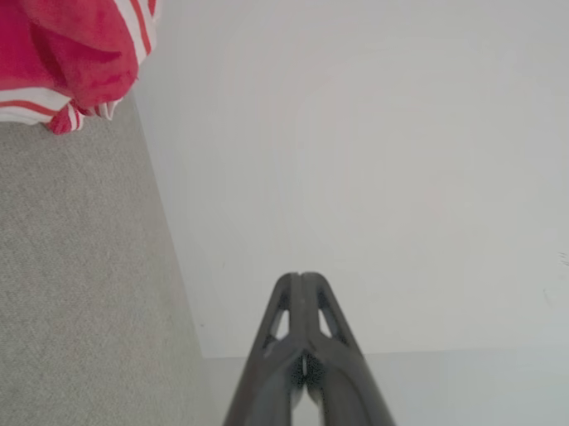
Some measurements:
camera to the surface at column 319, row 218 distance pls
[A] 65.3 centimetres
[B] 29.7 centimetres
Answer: A
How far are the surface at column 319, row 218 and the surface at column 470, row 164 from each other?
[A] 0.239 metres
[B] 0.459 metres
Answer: A
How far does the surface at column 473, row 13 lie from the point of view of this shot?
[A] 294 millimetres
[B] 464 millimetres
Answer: B
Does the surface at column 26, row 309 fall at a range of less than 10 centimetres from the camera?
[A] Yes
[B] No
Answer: B
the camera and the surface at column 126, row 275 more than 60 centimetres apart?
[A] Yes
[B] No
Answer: B
